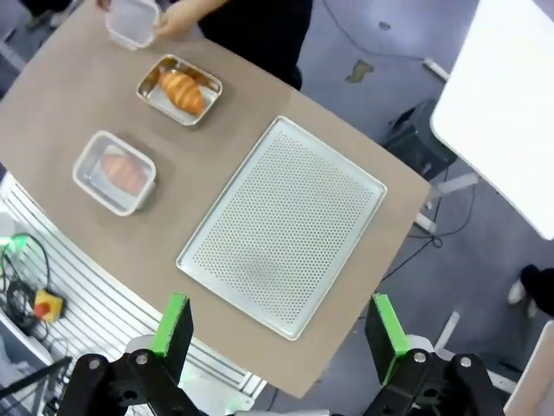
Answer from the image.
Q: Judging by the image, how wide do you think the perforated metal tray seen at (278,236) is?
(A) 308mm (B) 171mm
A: (A)
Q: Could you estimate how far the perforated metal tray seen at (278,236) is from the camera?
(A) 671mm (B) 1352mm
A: (A)
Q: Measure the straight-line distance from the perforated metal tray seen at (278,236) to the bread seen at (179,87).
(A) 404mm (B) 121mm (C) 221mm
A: (A)
